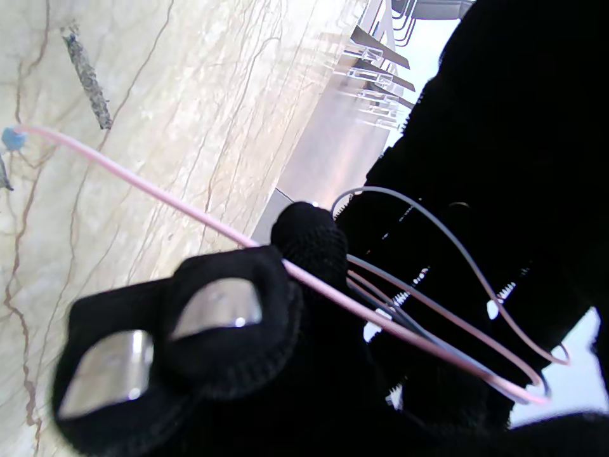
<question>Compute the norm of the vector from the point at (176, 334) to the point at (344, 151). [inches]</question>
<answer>Best guess: 23.1 inches.</answer>
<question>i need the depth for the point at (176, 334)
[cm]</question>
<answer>5.1 centimetres, roughly.</answer>
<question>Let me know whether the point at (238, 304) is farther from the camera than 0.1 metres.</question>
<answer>No</answer>
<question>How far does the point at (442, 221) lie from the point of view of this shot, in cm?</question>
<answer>11.6 centimetres, roughly.</answer>
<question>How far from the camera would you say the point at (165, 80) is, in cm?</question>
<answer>It's about 21.8 centimetres away.</answer>
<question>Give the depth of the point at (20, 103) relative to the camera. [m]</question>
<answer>The depth is 0.145 metres.</answer>
